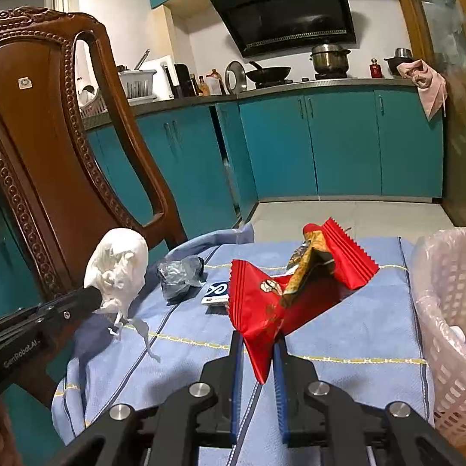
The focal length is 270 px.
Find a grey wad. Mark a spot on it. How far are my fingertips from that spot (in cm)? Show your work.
Where the fingertips would meet: at (262, 344), depth ≈ 12.9 cm
Grey wad: at (181, 276), depth ≈ 37.6 cm
Forward = object depth − fingertip depth = 37.6 − 12.9 = 24.7 cm
Right of the fingertips ≈ -11.5 cm
Down from the fingertips ≈ -2.9 cm
Distance = √(forward² + right² + down²) = √(24.7² + (-11.5)² + (-2.9)²) = 27.4 cm
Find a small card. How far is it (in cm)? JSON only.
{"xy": [215, 293], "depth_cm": 34.7}
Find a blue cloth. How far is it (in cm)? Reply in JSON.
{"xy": [348, 336], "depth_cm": 26.4}
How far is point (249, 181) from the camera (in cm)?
163.6
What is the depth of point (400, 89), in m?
1.062
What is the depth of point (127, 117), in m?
0.363
